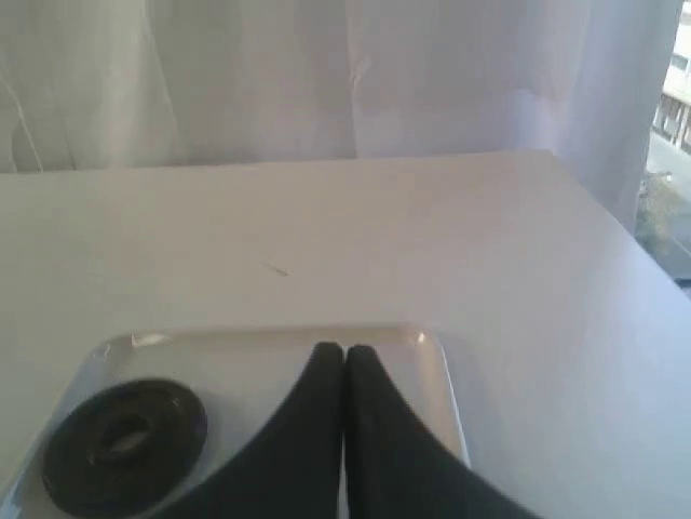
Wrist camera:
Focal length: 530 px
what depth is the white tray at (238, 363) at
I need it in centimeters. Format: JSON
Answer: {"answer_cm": 39.1}
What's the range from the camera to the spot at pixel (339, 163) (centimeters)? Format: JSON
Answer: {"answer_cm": 73.0}
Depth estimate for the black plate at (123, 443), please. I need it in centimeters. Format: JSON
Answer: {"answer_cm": 32.5}
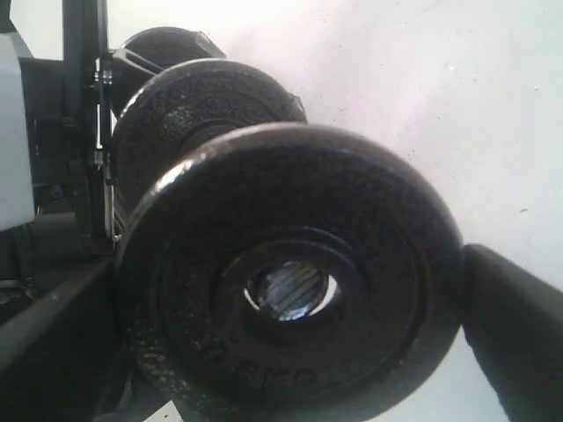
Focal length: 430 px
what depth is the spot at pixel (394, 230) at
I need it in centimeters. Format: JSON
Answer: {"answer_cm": 9.1}
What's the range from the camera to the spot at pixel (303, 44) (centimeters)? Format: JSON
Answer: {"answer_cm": 29.4}
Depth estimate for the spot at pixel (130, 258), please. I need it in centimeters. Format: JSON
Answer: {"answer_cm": 9.0}
